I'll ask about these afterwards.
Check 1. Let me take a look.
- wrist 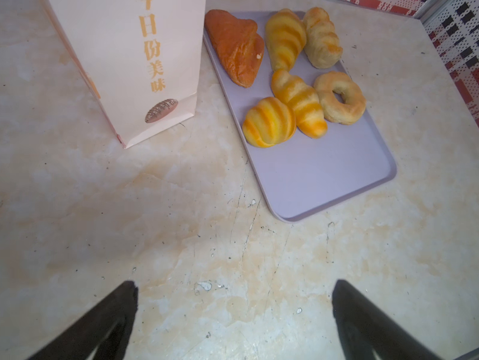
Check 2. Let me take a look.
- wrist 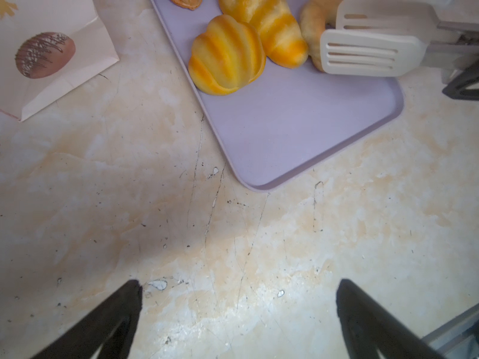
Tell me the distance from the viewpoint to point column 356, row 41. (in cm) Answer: Looks like 19.3 cm.
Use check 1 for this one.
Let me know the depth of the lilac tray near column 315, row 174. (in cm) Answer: It's roughly 33.2 cm from the lens.
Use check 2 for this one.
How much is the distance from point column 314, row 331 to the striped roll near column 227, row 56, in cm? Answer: 28.2 cm
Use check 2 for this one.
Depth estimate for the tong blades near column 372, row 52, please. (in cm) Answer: About 19.4 cm from the camera.
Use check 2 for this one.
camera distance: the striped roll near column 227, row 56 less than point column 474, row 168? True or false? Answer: true
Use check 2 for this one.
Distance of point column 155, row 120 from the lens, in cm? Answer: About 21.7 cm from the camera.
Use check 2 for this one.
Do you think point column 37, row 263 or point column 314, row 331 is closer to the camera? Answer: Going with point column 37, row 263.
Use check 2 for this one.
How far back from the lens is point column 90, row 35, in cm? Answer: Depth: 17.3 cm.
